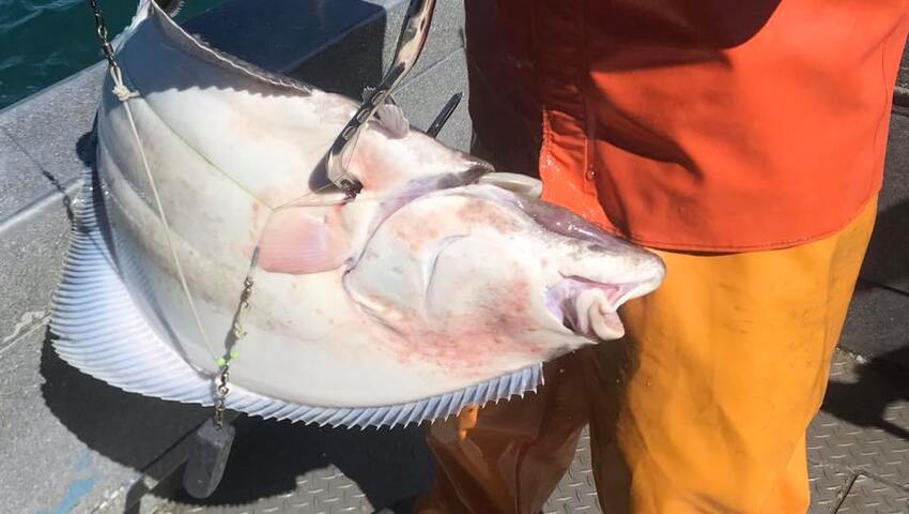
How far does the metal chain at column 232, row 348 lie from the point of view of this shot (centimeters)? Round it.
approximately 165 cm
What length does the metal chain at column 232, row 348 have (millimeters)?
approximately 210 mm
